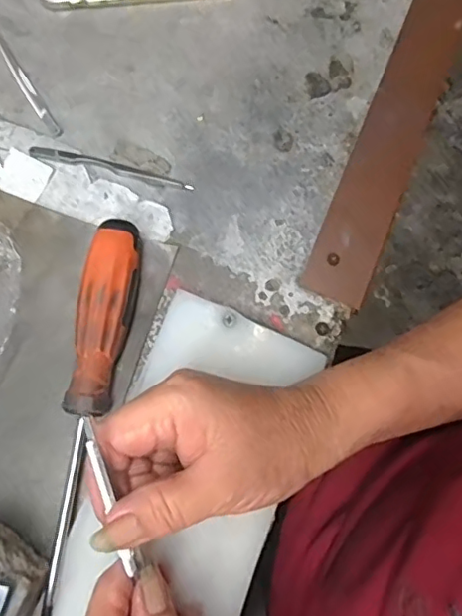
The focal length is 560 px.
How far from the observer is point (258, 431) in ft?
0.823

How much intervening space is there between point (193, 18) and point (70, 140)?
125 millimetres

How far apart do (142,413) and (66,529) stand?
9.6cm

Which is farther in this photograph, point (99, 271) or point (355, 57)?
point (355, 57)

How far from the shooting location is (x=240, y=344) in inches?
12.80

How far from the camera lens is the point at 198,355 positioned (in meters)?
0.324

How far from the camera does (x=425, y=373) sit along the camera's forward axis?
279mm

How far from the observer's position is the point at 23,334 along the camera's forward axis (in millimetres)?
333

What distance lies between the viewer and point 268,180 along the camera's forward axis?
1.152ft

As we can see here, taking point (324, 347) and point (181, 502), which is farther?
point (324, 347)

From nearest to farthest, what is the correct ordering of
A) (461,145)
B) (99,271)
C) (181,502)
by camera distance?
(181,502), (99,271), (461,145)

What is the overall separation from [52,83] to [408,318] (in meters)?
0.779

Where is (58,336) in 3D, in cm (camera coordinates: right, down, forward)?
(-10.4, 1.6, 33.7)

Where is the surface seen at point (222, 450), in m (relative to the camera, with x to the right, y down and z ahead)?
(-0.004, 0.057, 0.245)

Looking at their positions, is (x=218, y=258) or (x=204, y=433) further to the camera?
(x=218, y=258)

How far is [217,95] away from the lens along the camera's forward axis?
0.360 metres

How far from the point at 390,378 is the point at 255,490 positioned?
0.082 meters

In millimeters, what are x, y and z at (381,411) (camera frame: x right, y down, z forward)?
(68, 46, 272)

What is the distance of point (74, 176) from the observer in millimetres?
350

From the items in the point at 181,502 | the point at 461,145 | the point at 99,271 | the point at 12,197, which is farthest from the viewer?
the point at 461,145

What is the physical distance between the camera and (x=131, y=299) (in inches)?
12.50

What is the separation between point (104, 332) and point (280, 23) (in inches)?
9.66

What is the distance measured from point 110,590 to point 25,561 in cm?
5.6
